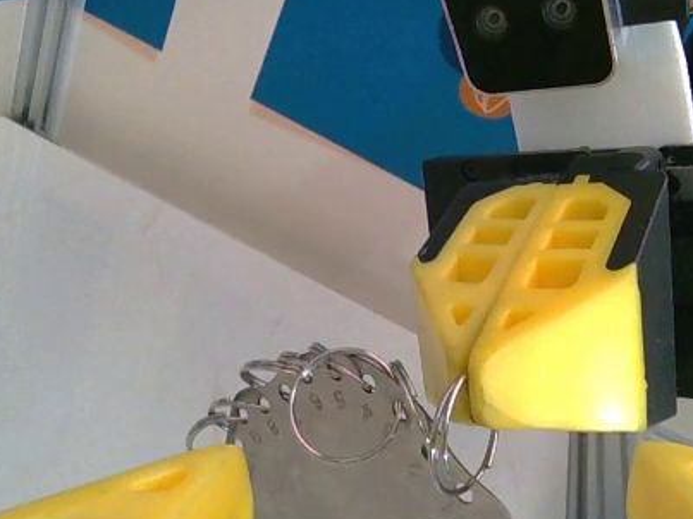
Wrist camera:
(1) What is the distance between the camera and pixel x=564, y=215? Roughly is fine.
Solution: 15 cm from the camera.
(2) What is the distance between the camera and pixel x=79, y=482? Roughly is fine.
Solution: 48 cm from the camera.
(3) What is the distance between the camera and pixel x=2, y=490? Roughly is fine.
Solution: 46 cm from the camera.
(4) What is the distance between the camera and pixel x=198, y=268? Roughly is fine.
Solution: 70 cm from the camera.
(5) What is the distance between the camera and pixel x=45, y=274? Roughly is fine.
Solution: 62 cm from the camera.
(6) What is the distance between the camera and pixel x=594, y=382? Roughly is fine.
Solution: 12 cm from the camera.
